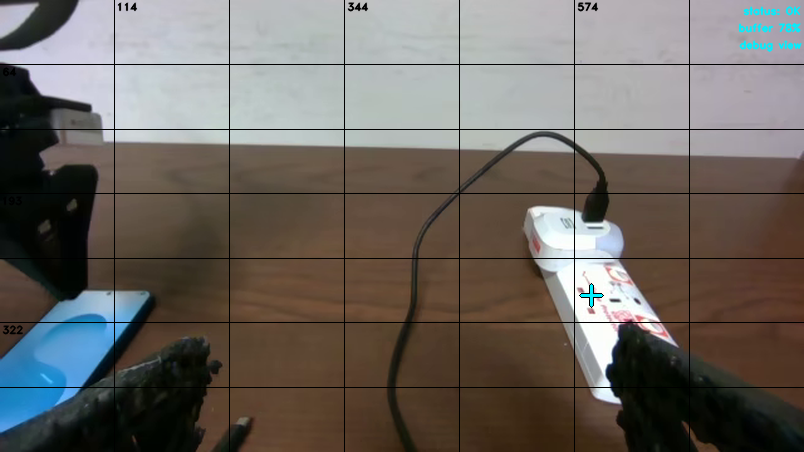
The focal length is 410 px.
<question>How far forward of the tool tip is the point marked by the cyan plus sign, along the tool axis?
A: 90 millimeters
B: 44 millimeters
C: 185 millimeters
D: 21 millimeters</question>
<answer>C</answer>
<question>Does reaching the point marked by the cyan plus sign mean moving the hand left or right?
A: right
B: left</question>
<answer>A</answer>
